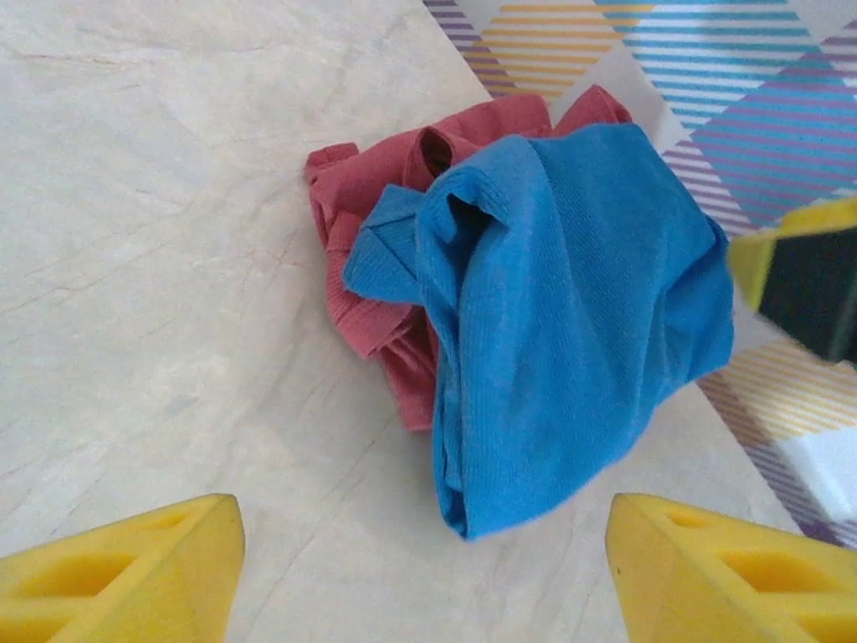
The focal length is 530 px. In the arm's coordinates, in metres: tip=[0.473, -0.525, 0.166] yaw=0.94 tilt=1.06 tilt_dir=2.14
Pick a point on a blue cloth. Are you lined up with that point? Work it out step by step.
Blue cloth: pixel (564, 264)
Going straight down, the gripper lands at: (227, 568)
Gap right in the image ≈ 0.087 m
Gap up in the image ≈ 0.106 m
Image right, in the arm's axes = (cos(yaw), sin(yaw)) = (cos(0.94), sin(0.94)) = (0.590, 0.808)
Image up, in the arm's axes = (-sin(yaw), cos(yaw)) = (-0.808, 0.590)
Move = gap right · image right + gap up · image up = 0.087 · (0.590, 0.808) + 0.106 · (-0.808, 0.590) = (-0.034, 0.133) m
Goal = tip + move = (0.473, -0.525) + (-0.034, 0.133) = (0.439, -0.392) m
Distance to move = √((-0.034)² + 0.133²) = 0.137 m
Lined up (within 0.02 m)? 0.137 ≥ 0.02, so no
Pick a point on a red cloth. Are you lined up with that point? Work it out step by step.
Red cloth: pixel (346, 177)
Going straight down, the gripper lands at: (227, 568)
Gap right in the image ≈ 0.013 m
Gap up in the image ≈ 0.155 m
Image right, in the arm's axes = (cos(yaw), sin(yaw)) = (cos(0.94), sin(0.94)) = (0.590, 0.808)
Image up, in the arm's axes = (-sin(yaw), cos(yaw)) = (-0.808, 0.590)
Move = gap right · image right + gap up · image up = 0.013 · (0.590, 0.808) + 0.155 · (-0.808, 0.590) = (-0.118, 0.102) m
Goal = tip + move = (0.473, -0.525) + (-0.118, 0.102) = (0.355, -0.423) m
Distance to move = √((-0.118)² + 0.102²) = 0.156 m
Lined up (within 0.02 m)? 0.156 ≥ 0.02, so no
